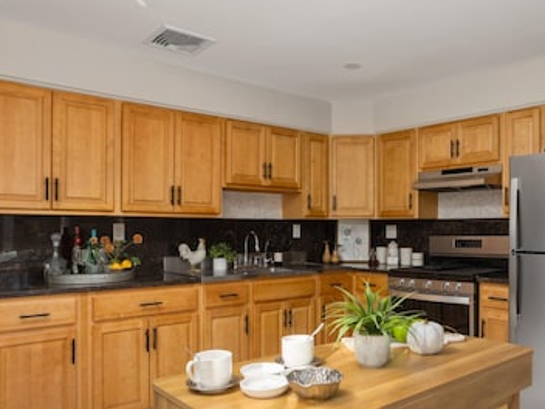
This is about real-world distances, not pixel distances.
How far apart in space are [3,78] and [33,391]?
1.80 meters

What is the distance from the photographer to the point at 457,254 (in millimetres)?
4208

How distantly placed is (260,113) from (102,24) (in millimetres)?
1448

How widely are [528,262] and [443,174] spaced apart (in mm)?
1237

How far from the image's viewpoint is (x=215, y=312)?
364 cm

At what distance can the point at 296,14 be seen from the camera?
3001 mm

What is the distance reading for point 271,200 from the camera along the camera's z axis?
15.7 feet

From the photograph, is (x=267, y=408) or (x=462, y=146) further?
(x=462, y=146)

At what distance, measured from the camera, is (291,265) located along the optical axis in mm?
4790

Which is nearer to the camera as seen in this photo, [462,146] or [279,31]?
[279,31]

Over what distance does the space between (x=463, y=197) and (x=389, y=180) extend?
668 millimetres

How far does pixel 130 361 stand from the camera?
10.9ft

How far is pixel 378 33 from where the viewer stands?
3196 millimetres

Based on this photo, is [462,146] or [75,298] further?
[462,146]

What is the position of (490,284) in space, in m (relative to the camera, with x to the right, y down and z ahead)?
(1.48, 0.54, 3.30)

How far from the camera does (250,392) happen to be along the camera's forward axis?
4.60ft

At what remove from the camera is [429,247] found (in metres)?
4.45

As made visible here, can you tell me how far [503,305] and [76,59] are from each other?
3.17m

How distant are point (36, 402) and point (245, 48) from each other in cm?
250

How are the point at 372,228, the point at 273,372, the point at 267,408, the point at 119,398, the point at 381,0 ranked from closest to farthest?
the point at 267,408 → the point at 273,372 → the point at 381,0 → the point at 119,398 → the point at 372,228

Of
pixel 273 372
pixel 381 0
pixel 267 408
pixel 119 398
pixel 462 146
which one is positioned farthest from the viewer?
pixel 462 146

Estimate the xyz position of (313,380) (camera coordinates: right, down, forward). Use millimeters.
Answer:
(121, 511, 1450)

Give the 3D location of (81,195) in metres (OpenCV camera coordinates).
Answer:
(-1.20, -0.04, 3.48)
